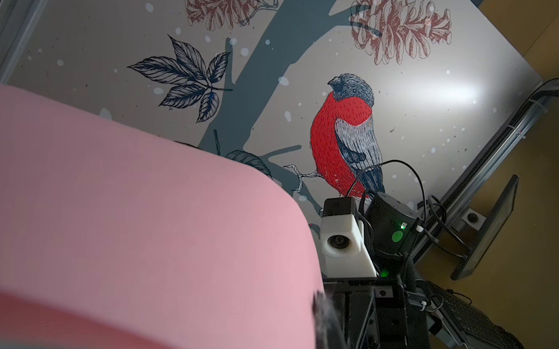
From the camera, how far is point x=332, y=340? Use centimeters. 7.5 centimeters.
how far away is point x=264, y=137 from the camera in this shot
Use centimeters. 64.8 centimeters.
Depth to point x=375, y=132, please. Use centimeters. 62.4 centimeters.
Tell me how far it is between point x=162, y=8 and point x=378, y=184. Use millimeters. 625 millimeters.
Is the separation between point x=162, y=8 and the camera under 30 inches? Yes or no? Yes.
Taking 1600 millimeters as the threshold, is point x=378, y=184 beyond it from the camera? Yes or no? No.
